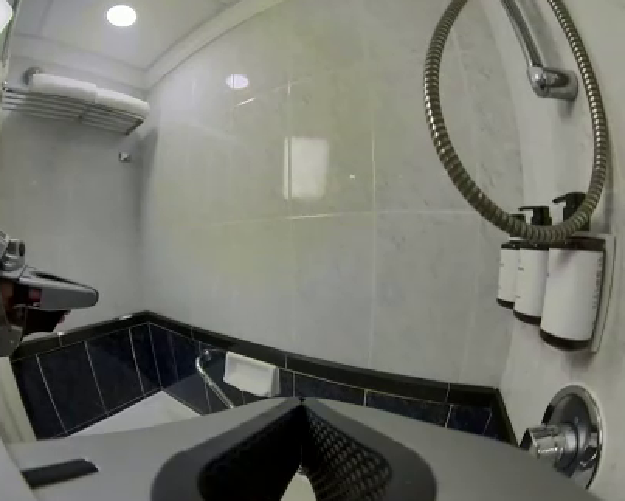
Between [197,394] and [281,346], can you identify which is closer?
[281,346]

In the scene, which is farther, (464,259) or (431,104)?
(464,259)

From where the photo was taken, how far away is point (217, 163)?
2.515 feet

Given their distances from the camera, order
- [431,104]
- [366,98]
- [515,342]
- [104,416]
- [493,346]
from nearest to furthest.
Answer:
1. [431,104]
2. [515,342]
3. [493,346]
4. [366,98]
5. [104,416]

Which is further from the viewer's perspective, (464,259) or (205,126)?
(205,126)

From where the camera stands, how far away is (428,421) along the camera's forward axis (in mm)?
494

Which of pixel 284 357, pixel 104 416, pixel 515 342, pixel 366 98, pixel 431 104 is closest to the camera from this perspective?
pixel 431 104

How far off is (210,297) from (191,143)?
60.6cm

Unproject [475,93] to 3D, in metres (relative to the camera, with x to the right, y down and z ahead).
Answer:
(0.371, -0.368, 0.434)

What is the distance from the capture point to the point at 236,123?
2.385 ft

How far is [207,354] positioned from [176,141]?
0.903 m

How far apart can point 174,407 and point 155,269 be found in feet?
2.422

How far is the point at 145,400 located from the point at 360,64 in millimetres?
1733

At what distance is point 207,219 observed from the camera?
80.0cm

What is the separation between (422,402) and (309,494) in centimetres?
54.6

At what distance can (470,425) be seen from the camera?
1.453ft

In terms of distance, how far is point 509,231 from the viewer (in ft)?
0.555

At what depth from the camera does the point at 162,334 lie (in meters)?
0.997

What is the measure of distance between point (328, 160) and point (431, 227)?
305 millimetres

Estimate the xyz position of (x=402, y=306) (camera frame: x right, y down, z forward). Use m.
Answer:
(0.215, 0.130, 0.528)

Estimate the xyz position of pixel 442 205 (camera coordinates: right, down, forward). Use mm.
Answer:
(287, -104, 484)

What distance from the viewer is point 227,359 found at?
767 millimetres

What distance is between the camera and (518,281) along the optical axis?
0.281 metres
